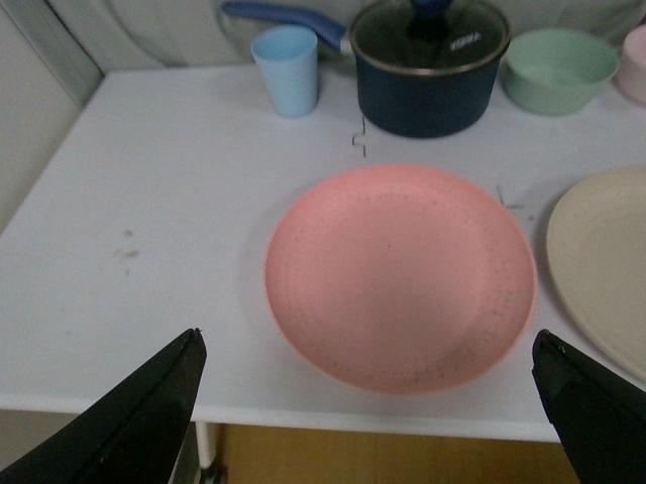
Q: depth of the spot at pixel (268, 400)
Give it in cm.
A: 31.7 cm
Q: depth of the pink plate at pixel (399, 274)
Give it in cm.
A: 36.7 cm
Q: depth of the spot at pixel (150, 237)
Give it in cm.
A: 42.7 cm
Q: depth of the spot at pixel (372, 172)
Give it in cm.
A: 41.1 cm
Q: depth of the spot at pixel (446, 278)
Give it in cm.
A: 36.2 cm
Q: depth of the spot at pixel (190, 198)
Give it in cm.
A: 45.4 cm
